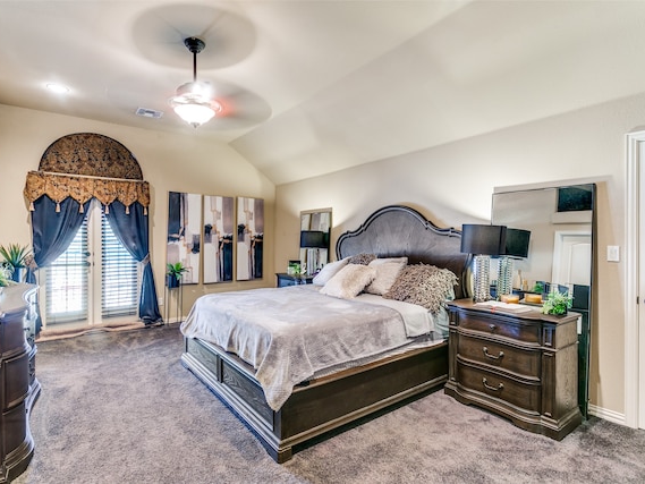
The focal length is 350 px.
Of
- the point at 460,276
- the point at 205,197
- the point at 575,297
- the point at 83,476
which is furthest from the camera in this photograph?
the point at 205,197

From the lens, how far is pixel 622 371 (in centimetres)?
276

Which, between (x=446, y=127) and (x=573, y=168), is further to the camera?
(x=446, y=127)

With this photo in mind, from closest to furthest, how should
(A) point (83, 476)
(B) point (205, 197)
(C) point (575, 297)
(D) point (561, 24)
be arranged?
1. (A) point (83, 476)
2. (D) point (561, 24)
3. (C) point (575, 297)
4. (B) point (205, 197)

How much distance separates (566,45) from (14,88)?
215 inches

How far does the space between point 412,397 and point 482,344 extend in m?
0.75

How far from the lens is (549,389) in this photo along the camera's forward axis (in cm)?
255

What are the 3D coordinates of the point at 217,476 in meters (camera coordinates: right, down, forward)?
(-0.62, 1.38, 2.04)

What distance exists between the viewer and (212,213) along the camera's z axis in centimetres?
597

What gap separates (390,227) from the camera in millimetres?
4537

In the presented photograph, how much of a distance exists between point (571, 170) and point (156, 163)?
5397mm

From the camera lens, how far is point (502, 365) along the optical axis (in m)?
2.81

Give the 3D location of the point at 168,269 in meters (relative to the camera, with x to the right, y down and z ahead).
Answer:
(-2.48, 0.44, 5.53)

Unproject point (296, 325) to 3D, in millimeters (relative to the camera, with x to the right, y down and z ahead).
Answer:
(-188, 596, 2481)

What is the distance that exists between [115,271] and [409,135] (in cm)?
458

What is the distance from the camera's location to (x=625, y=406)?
274 centimetres

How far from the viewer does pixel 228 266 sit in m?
6.16

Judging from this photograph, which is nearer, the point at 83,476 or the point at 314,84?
the point at 83,476

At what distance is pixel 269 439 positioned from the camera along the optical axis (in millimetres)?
2291

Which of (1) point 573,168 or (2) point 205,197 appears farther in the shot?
(2) point 205,197

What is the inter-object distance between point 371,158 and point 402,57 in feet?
5.78

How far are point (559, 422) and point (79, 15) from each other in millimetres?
4615

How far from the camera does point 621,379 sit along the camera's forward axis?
2768 millimetres
